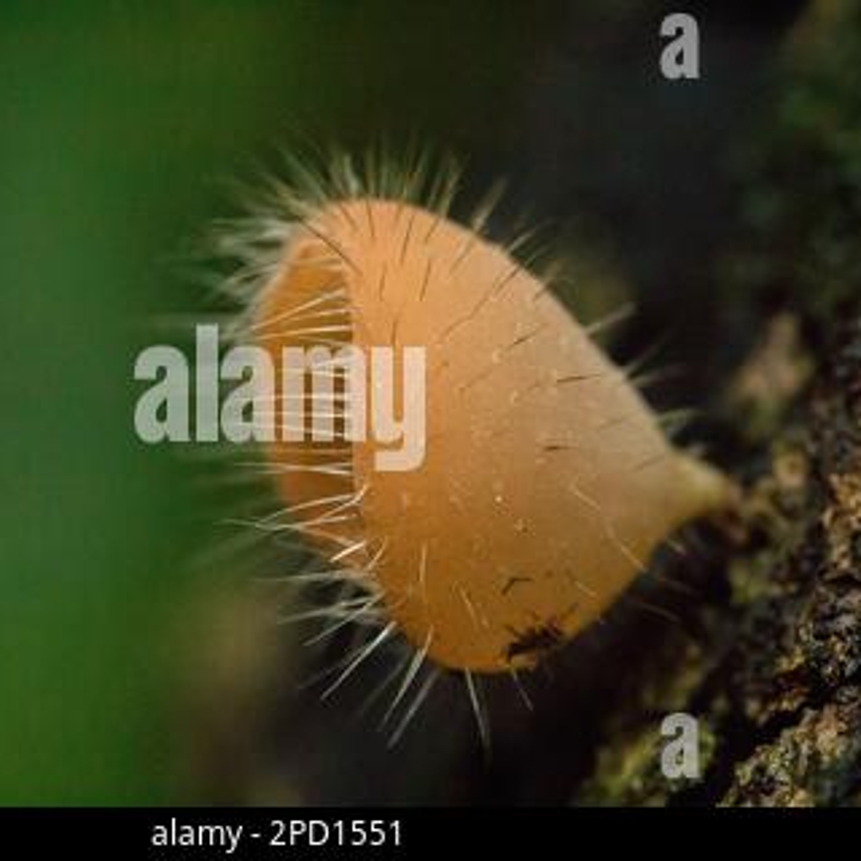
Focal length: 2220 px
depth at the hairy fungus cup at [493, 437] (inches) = 3.1
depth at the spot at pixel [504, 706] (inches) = 3.7
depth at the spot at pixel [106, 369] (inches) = 4.1
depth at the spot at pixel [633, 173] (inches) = 4.0
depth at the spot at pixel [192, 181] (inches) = 4.1
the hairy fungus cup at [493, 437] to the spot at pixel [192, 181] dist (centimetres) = 3.0
